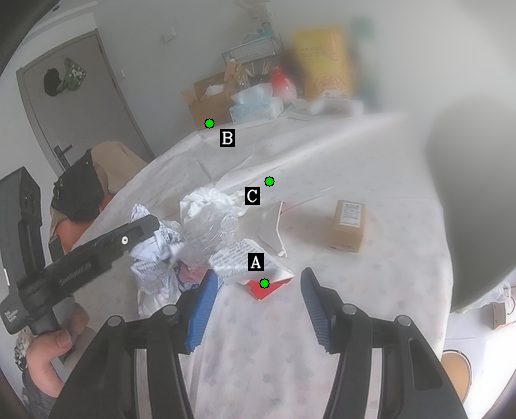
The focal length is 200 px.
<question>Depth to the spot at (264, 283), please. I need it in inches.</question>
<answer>Approximately 6.8 inches.</answer>
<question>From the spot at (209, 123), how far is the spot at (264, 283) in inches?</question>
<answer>Approximately 23.6 inches.</answer>
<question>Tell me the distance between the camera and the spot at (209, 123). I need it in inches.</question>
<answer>Approximately 23.5 inches.</answer>
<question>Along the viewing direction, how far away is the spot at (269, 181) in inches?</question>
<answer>Approximately 11.4 inches.</answer>
